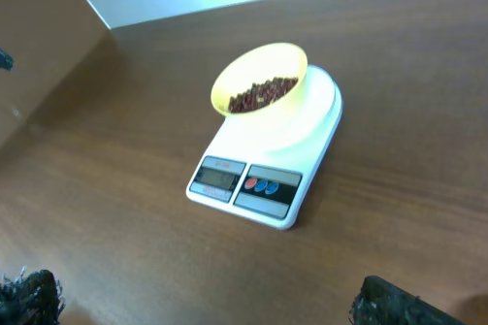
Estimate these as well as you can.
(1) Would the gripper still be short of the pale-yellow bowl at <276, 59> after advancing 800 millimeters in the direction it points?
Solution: no
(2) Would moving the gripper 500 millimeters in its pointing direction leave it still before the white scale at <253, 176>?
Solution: no
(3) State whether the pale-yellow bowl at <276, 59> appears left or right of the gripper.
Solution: right
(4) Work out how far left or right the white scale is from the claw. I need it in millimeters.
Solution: 49 to the right
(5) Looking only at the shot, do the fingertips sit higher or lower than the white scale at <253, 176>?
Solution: lower
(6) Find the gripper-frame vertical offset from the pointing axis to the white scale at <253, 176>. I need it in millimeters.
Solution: 85 down
